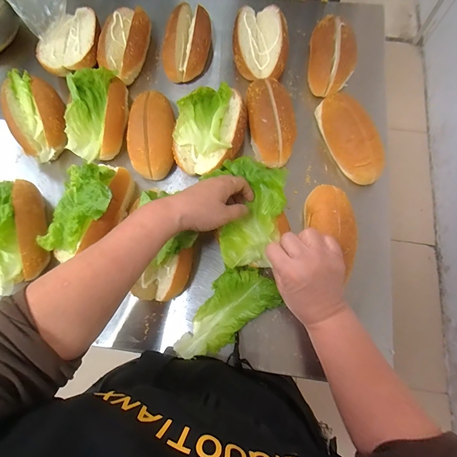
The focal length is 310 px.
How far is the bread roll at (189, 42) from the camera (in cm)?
56.4
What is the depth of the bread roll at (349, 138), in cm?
48.6
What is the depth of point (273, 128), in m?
0.47
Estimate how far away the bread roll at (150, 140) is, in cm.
48.9
